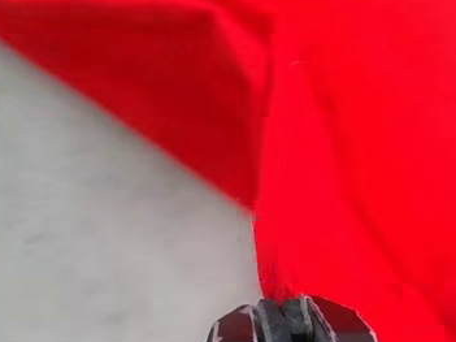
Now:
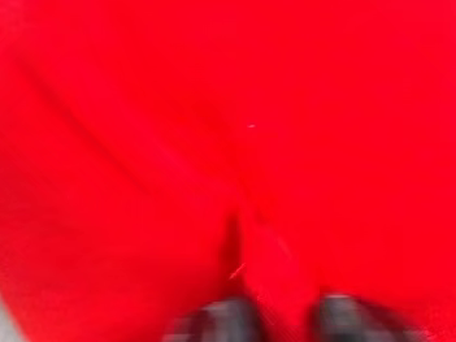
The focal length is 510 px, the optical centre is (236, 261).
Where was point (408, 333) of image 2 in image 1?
on the gripper
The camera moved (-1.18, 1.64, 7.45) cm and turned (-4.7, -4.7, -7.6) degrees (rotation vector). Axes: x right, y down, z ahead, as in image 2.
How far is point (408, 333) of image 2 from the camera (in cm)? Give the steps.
In image 1: it moves with the camera, so can't triangulate
Depth ≈ 7.8 cm
